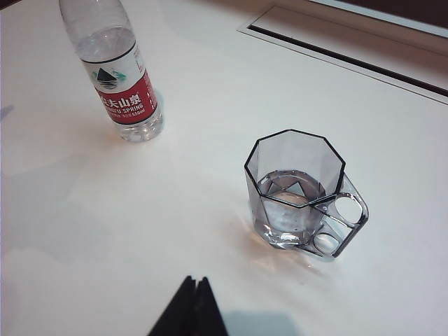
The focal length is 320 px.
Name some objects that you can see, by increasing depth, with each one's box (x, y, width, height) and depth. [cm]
1. plastic water bottle: [59, 0, 103, 142], 30.5 cm
2. clear plastic mug: [244, 130, 124, 128], 33.2 cm

